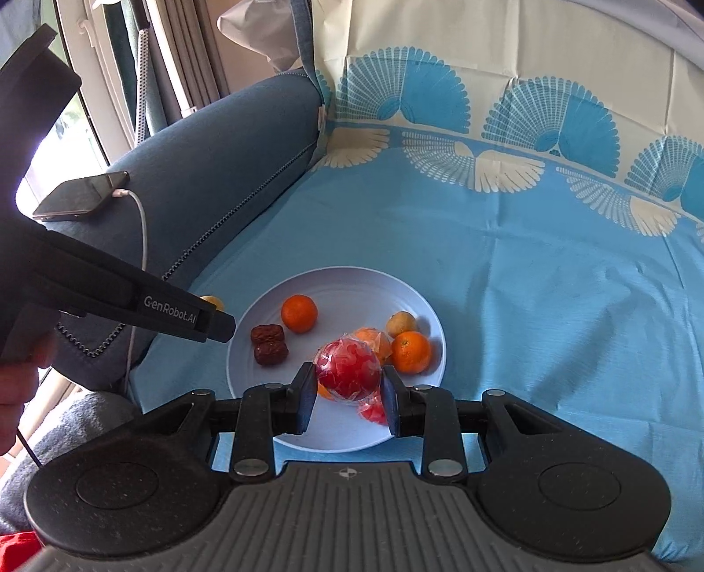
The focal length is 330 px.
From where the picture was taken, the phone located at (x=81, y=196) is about 27.7cm away.
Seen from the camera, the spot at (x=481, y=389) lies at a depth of 25.8cm.
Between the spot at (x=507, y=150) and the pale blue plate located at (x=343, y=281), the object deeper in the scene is the spot at (x=507, y=150).
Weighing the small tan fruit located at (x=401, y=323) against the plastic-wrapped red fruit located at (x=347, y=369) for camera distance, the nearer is the plastic-wrapped red fruit.
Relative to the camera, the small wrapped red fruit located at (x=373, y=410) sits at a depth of 24.3cm.
